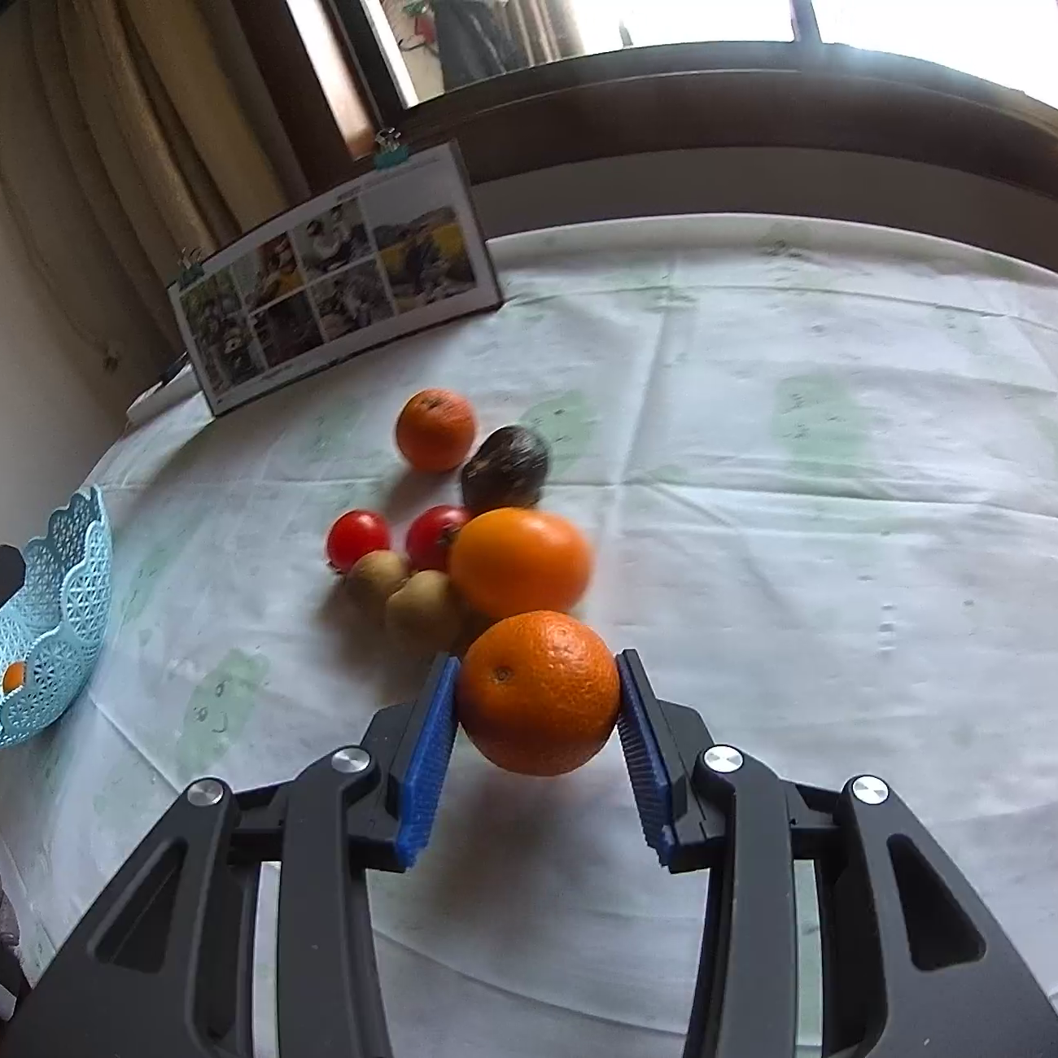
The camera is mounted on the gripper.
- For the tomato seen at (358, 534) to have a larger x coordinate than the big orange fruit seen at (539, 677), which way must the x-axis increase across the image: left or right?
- Left
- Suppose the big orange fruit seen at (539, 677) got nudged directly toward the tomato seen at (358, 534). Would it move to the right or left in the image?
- Left
